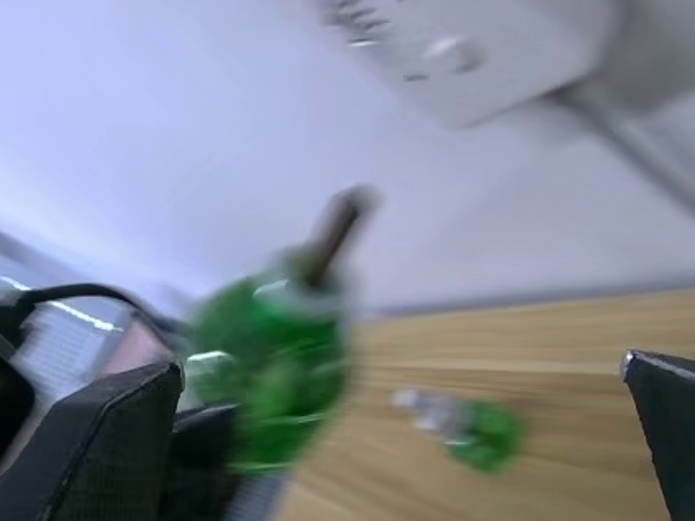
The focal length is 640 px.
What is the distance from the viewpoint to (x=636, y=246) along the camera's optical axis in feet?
1.222

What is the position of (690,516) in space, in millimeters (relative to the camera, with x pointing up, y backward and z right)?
(-34, -82, 46)

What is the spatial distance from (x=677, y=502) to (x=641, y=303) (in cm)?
29.3

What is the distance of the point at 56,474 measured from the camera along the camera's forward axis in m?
0.064

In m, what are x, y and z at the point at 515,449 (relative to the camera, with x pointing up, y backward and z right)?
(-0.116, -0.381, 0.102)

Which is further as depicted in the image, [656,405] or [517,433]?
[517,433]

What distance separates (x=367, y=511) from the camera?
488 millimetres

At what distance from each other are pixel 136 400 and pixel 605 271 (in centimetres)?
38.7

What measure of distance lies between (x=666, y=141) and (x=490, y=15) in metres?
0.111

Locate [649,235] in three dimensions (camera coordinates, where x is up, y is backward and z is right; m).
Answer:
(0.014, -0.354, 0.167)

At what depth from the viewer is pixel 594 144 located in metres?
0.305

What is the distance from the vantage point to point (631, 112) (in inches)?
10.88

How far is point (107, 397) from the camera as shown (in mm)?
79

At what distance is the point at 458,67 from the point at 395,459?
334 millimetres

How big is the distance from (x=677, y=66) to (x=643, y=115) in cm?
3.1

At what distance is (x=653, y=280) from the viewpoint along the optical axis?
39.8 centimetres

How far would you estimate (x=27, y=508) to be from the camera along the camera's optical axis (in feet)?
0.197

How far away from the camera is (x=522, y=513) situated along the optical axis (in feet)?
1.131

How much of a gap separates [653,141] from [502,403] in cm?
20.0
